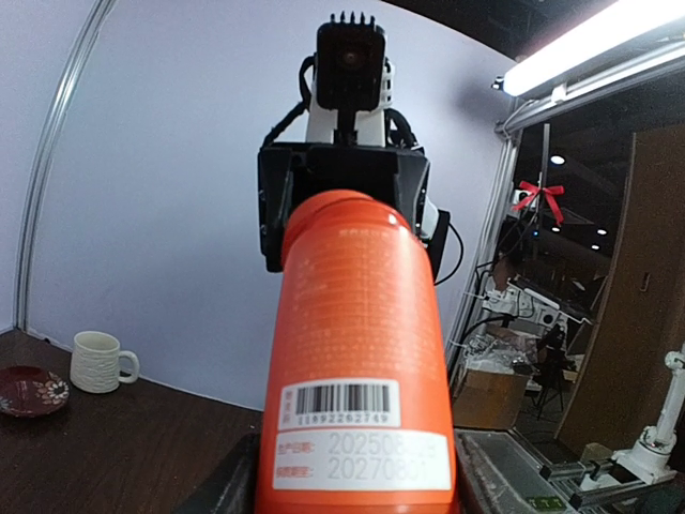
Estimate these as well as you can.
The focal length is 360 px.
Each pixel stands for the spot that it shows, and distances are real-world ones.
How much distance lies between the spot at x=476, y=470 and the spot at x=248, y=172, point to point? Roughly is fine. Say it as you would aloud.
seventy centimetres
Along the viewing direction, how far away is the spot at x=154, y=115? Roughly is fine. Say it as you would aloud.
sixty-four centimetres
Camera-to-spot at x=131, y=274 range? Roughly is fine. Say it as you would aloud.
sixty-six centimetres
Check whether the distance from the camera to the spot at x=90, y=45 exceeds 110 centimetres. Return a boolean.
false
How distant is the spot at x=154, y=115 from the spot at x=315, y=324? Roughly is fine. Say it as you would aloud.
seventy-seven centimetres
Roughly how far is the spot at x=131, y=274 from the spot at x=90, y=45 in the actual scene? Roughly is fine. Say it as you would aloud.
fifty-seven centimetres
What's the camera depth reading for the spot at x=476, y=470? Roughly is fine. Say it as you would aloud.
seven centimetres
Depth to the spot at x=315, y=324, please. Roughly is fine. Say it as you would aloud.
nine centimetres
